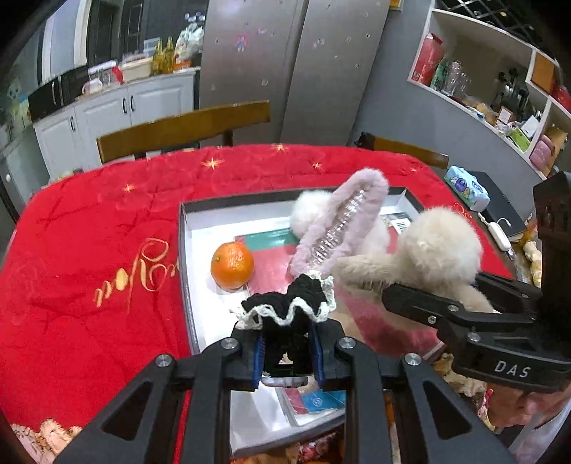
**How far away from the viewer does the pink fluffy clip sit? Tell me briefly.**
I'd say 0.190 metres.

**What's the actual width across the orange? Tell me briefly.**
0.035 metres, roughly.

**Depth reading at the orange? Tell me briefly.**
Approximately 0.168 metres.

